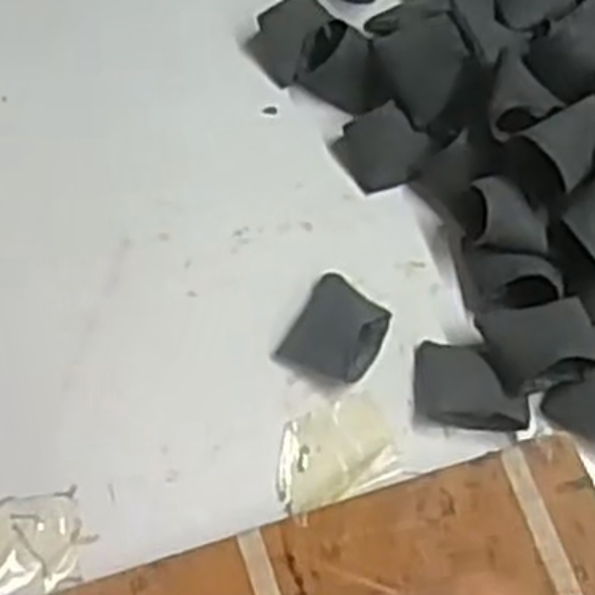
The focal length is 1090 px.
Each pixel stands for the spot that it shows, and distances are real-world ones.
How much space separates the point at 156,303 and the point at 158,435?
0.061m

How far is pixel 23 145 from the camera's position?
0.511 metres

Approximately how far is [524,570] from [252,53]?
275 mm

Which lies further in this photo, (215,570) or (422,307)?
(422,307)

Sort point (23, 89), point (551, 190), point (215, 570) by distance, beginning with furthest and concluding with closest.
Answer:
point (23, 89)
point (551, 190)
point (215, 570)

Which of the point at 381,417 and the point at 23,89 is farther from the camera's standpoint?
the point at 23,89

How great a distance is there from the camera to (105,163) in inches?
20.08

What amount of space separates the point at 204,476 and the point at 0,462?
0.275 feet

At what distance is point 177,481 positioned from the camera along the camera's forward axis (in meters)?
0.446

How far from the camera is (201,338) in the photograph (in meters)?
0.474

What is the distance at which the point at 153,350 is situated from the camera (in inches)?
18.48

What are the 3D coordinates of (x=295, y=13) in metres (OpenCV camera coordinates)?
(-0.001, -0.140, 0.531)

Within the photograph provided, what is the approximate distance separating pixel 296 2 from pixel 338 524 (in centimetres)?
25.5

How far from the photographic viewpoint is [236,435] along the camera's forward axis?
1.494 ft

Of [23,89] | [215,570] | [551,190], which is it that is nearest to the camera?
[215,570]

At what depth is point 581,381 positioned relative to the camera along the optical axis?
45.8 centimetres

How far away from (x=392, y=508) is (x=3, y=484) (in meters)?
0.156

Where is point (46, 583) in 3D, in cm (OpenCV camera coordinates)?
(-9.7, 11.1, 42.3)

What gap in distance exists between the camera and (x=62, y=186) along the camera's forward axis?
502 millimetres

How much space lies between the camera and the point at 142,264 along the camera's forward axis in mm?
488

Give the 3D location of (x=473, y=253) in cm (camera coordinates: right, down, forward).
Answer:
(7.8, -2.0, 49.0)

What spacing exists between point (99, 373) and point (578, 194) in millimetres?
217

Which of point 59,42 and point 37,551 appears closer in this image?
point 37,551
